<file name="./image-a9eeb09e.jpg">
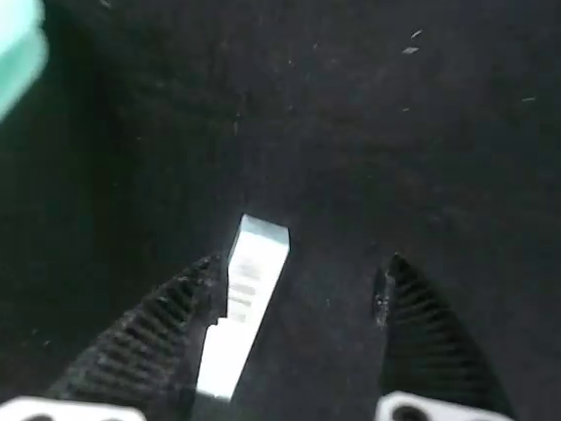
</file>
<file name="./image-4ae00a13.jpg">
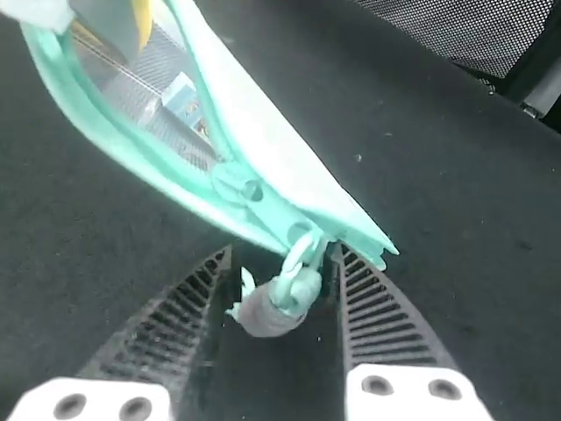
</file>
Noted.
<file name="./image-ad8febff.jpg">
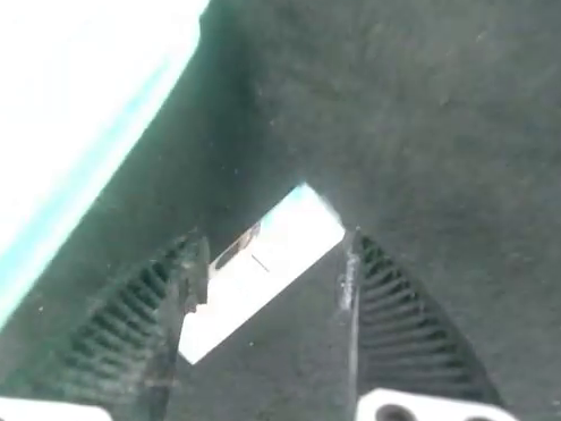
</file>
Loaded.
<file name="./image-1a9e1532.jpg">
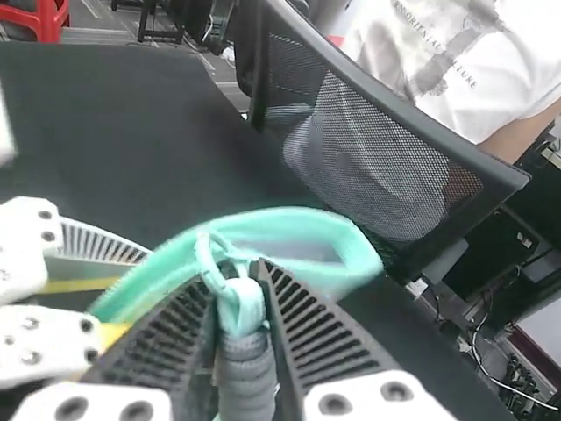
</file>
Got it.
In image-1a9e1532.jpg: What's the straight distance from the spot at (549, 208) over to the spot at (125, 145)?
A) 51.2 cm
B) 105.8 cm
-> B) 105.8 cm
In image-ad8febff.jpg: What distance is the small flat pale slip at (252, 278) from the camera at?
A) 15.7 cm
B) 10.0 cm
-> A) 15.7 cm
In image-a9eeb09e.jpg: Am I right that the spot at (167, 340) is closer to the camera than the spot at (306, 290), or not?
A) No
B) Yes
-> B) Yes
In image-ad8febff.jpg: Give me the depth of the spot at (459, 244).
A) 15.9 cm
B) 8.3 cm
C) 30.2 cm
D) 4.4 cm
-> A) 15.9 cm
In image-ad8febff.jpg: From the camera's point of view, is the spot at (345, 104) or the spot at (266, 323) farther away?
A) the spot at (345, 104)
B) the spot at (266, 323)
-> B) the spot at (266, 323)
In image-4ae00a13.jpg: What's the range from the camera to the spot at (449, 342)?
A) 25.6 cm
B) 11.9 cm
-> A) 25.6 cm
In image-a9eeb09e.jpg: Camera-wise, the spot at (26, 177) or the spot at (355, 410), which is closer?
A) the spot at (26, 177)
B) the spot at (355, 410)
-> A) the spot at (26, 177)
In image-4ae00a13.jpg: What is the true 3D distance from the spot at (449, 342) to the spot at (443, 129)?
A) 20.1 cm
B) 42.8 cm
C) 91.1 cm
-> A) 20.1 cm
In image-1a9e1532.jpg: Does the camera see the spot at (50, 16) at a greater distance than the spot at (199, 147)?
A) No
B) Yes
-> B) Yes
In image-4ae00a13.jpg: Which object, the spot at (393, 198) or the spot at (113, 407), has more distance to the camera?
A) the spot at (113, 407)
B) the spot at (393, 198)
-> B) the spot at (393, 198)
